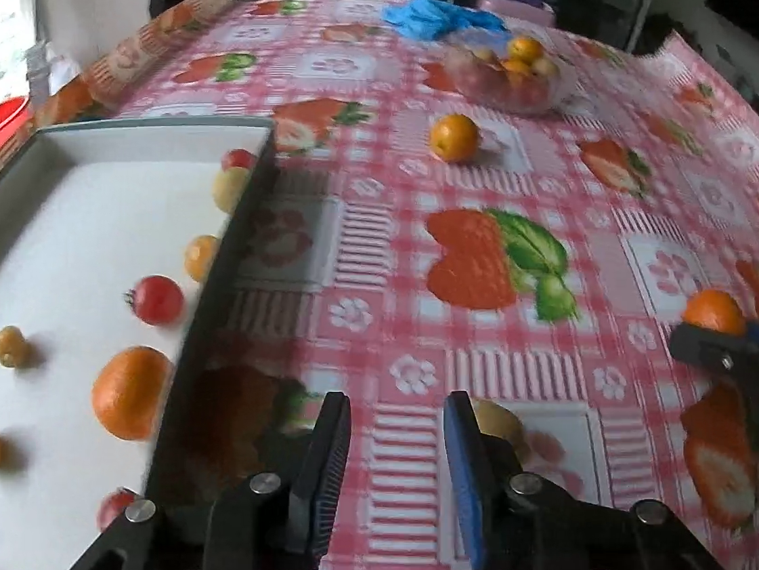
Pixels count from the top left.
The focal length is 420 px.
**Question:** Pulling the small brown fruit at pixel (499, 421) toward the side edge of the photo it's farthest from: left or right?
**Answer:** Left.

**Question:** In a re-render with exponential distance fog, which would show stronger contrast, the tomato at pixel (158, 299) or the loose orange at pixel (455, 138)?
**Answer:** The tomato.

**Question:** To move the tomato at pixel (158, 299) onto the spot of the small brown fruit at pixel (499, 421) by the shortest path, which way does it go in the image, left or right?
**Answer:** Right.

